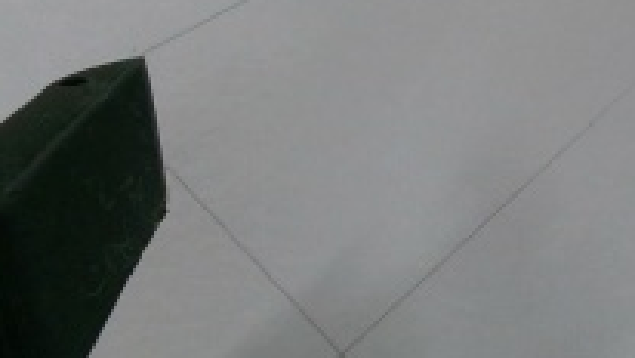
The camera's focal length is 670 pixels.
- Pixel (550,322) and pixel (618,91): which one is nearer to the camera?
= pixel (550,322)
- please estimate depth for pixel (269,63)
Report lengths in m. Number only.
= 0.173
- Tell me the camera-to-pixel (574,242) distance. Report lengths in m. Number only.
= 0.147
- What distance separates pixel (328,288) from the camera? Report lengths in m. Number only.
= 0.140
